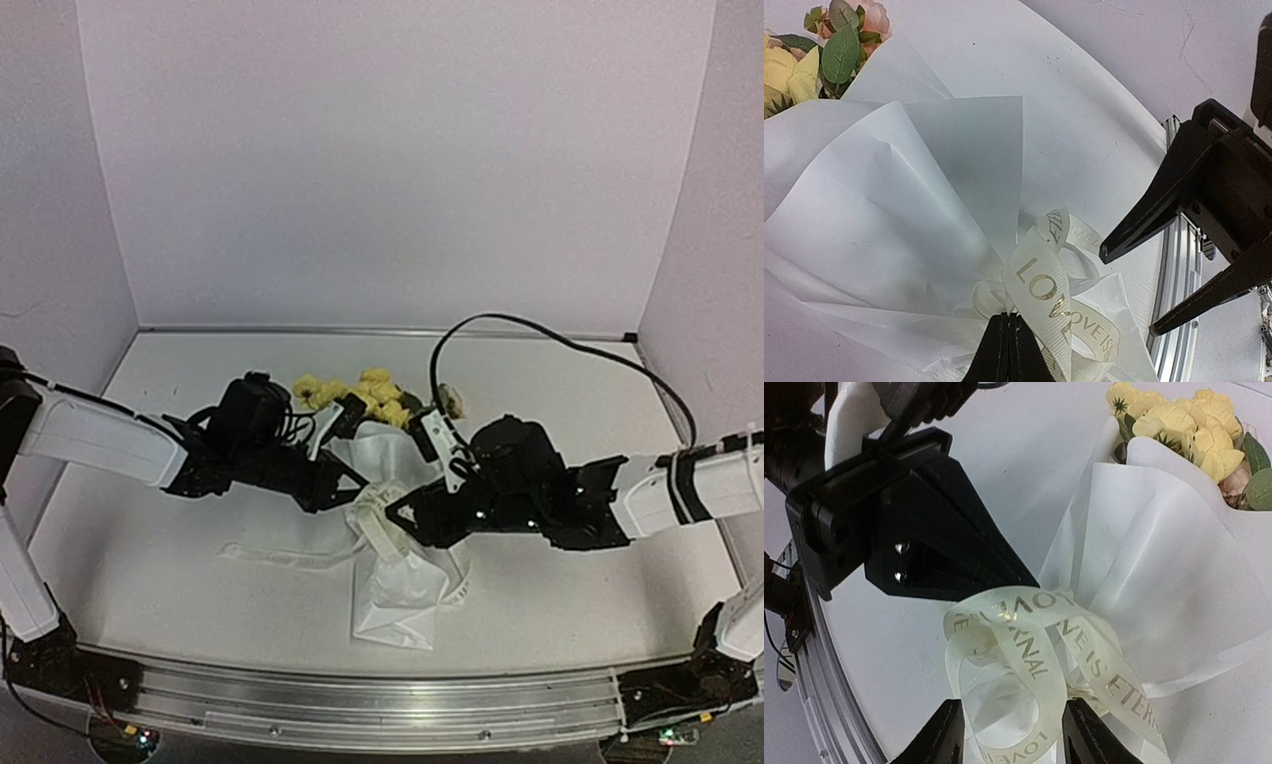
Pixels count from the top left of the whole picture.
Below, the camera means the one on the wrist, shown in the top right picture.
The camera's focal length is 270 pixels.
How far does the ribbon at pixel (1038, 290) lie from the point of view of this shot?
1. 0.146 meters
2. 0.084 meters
2
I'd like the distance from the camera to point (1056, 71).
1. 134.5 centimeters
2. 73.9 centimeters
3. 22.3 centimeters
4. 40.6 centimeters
4
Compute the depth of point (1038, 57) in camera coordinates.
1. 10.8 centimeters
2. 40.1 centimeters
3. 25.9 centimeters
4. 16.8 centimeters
2
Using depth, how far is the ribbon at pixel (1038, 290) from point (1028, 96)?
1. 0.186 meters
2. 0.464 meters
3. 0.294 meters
3
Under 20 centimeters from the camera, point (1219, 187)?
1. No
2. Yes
2
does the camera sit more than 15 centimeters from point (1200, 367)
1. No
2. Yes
2
